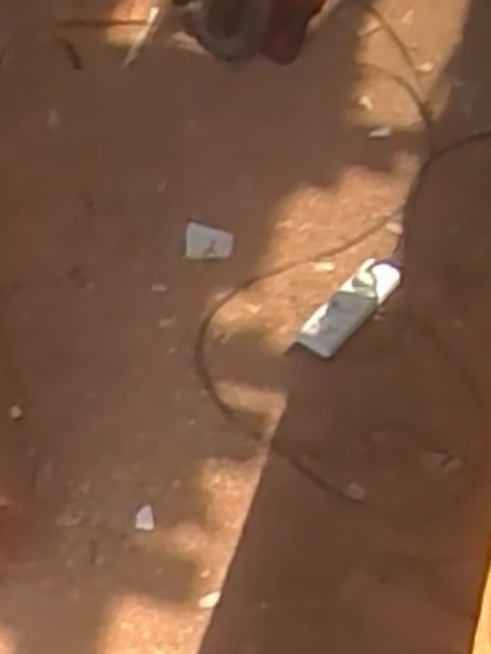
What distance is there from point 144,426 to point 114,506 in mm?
124

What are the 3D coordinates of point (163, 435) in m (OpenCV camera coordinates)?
(-0.113, 0.152, 1.459)

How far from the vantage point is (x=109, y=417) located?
4.954 ft

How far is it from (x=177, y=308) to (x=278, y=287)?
0.157m

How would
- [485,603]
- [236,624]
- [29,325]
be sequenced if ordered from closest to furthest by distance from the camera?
1. [485,603]
2. [236,624]
3. [29,325]

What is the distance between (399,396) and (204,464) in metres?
0.305

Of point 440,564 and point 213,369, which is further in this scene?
point 213,369

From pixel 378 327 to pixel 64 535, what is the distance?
56.2 cm

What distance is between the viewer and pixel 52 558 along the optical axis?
1366 mm

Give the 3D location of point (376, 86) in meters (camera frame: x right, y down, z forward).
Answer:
(0.230, -0.416, 1.875)

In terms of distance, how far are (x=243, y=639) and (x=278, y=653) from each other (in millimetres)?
49

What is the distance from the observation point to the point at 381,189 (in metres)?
1.735

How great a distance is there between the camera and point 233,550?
1.375 metres

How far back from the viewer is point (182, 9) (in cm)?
197.4

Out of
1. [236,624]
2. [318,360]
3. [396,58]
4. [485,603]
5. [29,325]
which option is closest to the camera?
[485,603]

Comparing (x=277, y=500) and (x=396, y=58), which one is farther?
(x=396, y=58)

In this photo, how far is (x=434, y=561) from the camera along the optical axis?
4.377 feet

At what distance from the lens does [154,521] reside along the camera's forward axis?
1391mm

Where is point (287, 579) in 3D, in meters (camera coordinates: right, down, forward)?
(0.055, 0.327, 1.343)

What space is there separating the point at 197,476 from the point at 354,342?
0.323 meters

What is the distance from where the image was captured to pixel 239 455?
144.0 cm

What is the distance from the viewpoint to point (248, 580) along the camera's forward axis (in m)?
1.345

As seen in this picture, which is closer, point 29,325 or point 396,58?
point 29,325
